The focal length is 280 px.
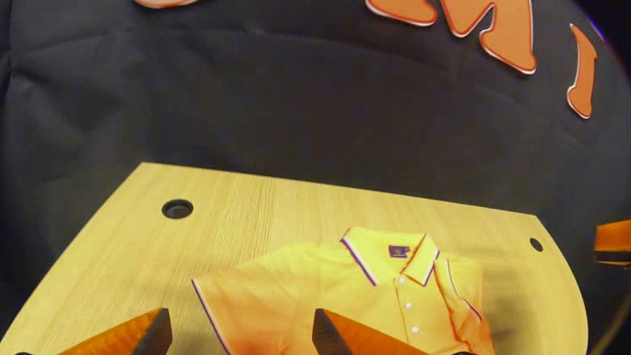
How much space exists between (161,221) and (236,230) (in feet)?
0.31

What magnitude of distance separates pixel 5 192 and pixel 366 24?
2.564ft

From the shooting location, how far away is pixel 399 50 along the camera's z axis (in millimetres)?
372

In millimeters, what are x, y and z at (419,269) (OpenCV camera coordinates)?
(136, 122, 309)

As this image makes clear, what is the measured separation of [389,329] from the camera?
0.738 ft

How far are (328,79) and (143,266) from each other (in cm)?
38.2

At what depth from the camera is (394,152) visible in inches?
19.38

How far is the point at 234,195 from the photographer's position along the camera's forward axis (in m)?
0.37

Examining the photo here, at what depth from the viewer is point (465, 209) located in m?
0.51

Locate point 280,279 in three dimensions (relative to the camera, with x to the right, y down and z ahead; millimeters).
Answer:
(-32, 117, 259)

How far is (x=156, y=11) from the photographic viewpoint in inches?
11.53

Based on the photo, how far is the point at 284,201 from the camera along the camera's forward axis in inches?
14.95

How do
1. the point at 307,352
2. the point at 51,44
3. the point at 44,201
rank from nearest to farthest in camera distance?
the point at 307,352, the point at 51,44, the point at 44,201

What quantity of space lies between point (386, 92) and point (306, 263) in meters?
0.32

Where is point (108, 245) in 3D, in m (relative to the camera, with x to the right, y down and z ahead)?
(-0.225, 0.085, 0.229)

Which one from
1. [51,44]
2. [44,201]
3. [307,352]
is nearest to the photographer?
[307,352]

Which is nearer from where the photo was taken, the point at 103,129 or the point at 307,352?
the point at 307,352

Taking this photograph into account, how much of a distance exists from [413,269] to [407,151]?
0.858ft

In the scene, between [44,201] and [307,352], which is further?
[44,201]

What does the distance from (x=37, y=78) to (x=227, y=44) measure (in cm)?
39.6

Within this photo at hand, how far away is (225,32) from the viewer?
13.30 inches

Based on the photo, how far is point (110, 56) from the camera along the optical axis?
0.32 m
